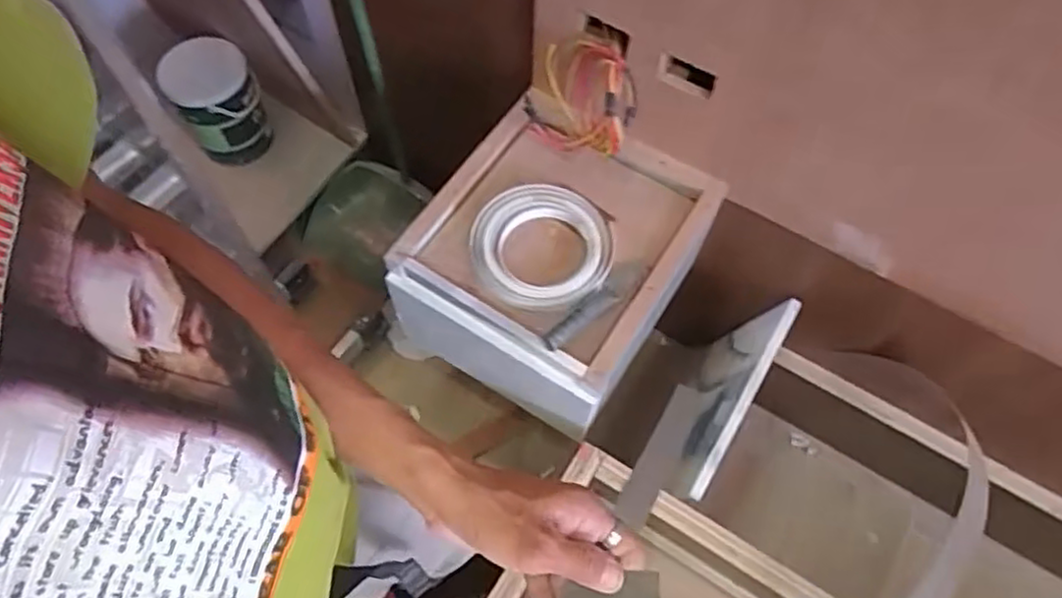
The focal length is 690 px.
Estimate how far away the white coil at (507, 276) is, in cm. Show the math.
Opposite edges: (468, 245), (614, 245)
Real size ≈ 20.6 cm
Apparent size = 614 - 468 = 146 px
Depth = focal length × real size / apparent size = 690 × 20.6 / 146 = 97.4 cm
